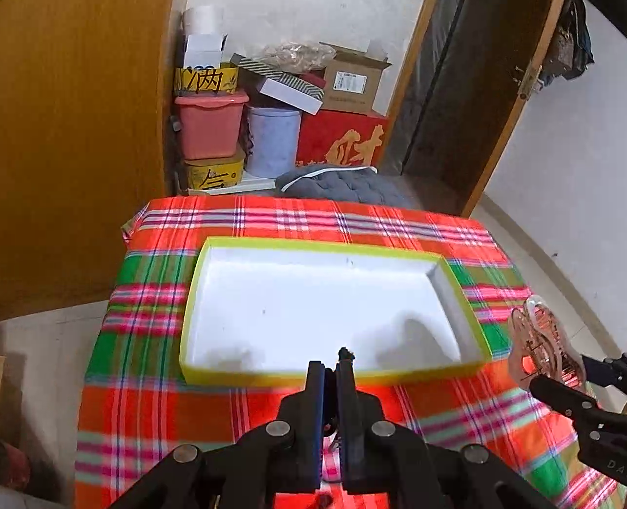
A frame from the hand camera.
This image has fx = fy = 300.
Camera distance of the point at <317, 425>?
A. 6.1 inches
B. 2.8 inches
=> B
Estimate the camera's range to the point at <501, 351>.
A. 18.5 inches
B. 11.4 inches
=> B
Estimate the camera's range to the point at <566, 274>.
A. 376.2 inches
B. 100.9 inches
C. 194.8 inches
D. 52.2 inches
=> D
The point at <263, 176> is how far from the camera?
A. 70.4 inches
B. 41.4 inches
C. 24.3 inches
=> B
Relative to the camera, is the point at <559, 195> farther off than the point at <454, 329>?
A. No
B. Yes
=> B
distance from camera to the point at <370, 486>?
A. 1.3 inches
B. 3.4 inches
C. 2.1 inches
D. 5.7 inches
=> C
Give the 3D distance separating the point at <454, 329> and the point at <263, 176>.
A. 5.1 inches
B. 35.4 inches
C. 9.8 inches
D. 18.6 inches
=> B
